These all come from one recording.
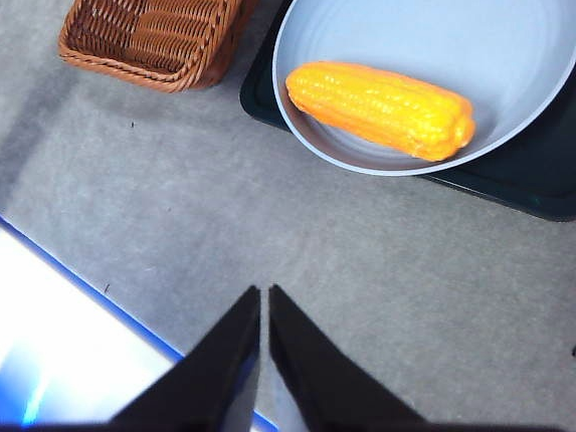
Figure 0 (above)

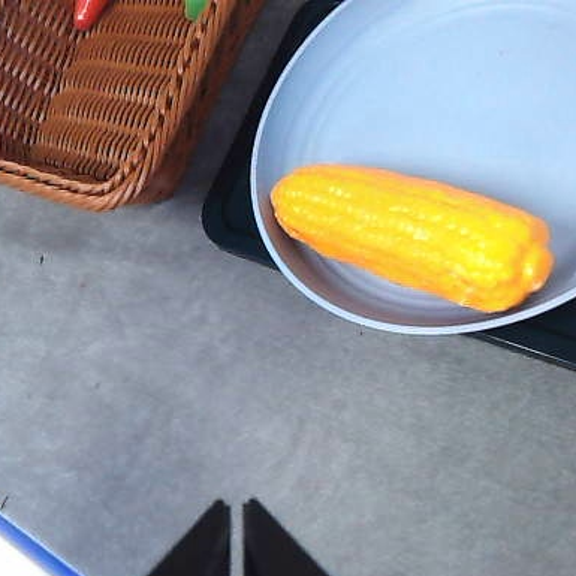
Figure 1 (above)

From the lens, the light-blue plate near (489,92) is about 0.327 meters away.
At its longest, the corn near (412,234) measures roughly 0.132 meters.
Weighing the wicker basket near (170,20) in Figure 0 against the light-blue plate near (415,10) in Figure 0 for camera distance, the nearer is the light-blue plate.
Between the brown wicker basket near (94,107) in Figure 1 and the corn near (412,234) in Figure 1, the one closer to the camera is the corn.
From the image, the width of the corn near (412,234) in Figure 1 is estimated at 0.046 meters.
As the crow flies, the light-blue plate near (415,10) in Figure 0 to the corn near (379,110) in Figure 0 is 0.106 meters.
